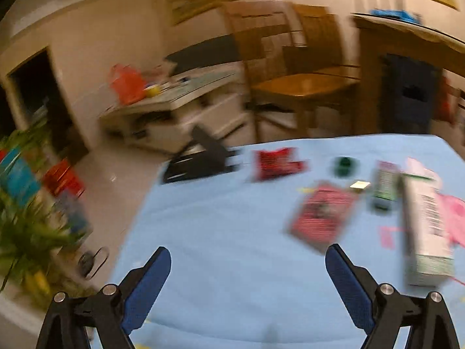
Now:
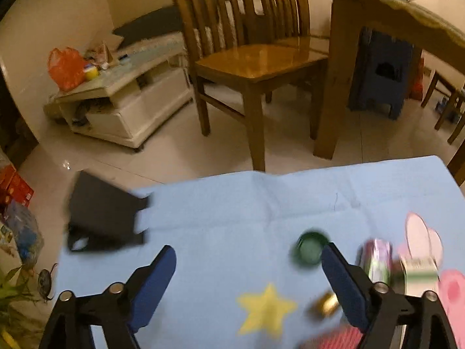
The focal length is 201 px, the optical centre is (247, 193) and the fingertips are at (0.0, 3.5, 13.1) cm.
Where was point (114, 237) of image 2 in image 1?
[216, 162]
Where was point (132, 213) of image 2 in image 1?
[224, 157]
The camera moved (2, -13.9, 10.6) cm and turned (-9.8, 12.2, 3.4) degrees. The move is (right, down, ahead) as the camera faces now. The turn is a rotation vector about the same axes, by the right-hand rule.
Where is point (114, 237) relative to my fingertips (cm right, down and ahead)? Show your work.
Match in image 1: (216, 162)
Lens distortion: too large to triangulate
Depth ≈ 17.6 cm
Right of the camera ≈ -14.1 cm
Down from the camera ≈ 4.7 cm
Offset = (right, down, depth) - fingertips = (-14.1, 4.7, 17.6) - (0.0, 3.5, 13.1) = (-14.1, 1.2, 4.5) cm
Between the fingers? no
